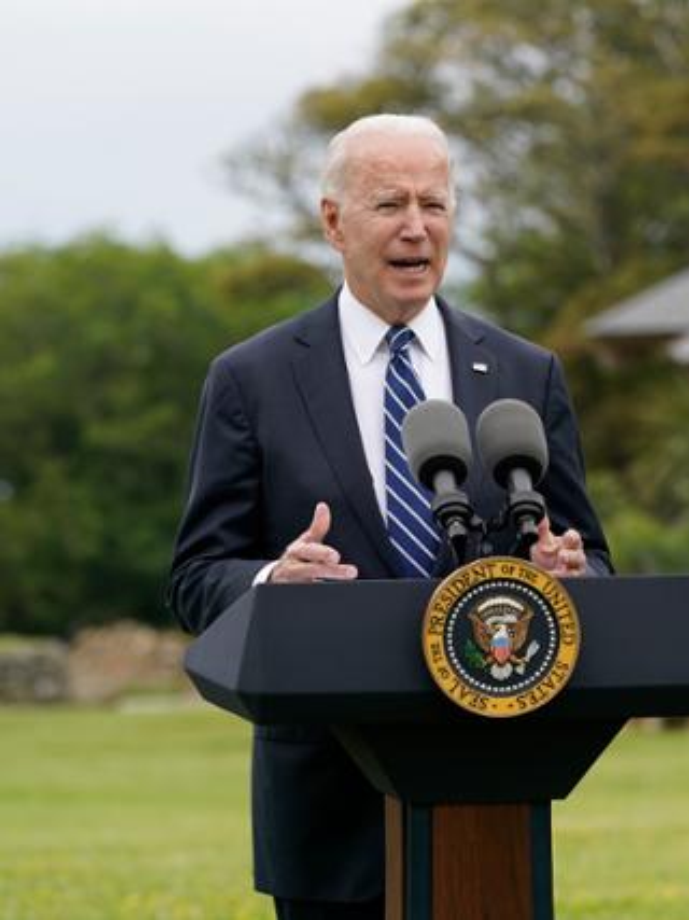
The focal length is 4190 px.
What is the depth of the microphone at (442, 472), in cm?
684.3
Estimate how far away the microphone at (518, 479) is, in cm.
692.2
